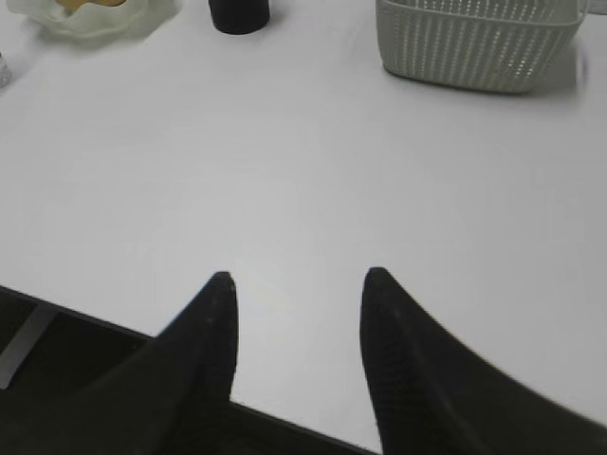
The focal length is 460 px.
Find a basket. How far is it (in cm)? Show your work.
Pixel: (473, 44)
Endpoints: (378, 46), (565, 46)
Apparent size = 565 - 378 = 187 px
Actual size ~ 18.0 cm
Depth = focal length * actual size / apparent size = 460 * 18.0 / 187 = 44.3 cm
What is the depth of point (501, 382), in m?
0.072
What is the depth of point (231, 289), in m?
0.108
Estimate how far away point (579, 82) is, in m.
0.502
